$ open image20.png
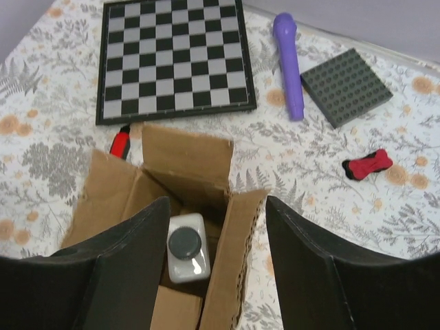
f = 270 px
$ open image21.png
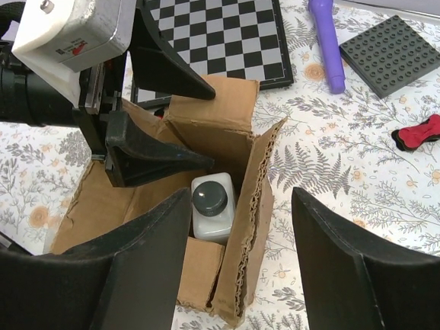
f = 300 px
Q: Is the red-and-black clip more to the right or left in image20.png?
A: left
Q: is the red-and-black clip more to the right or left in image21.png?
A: right
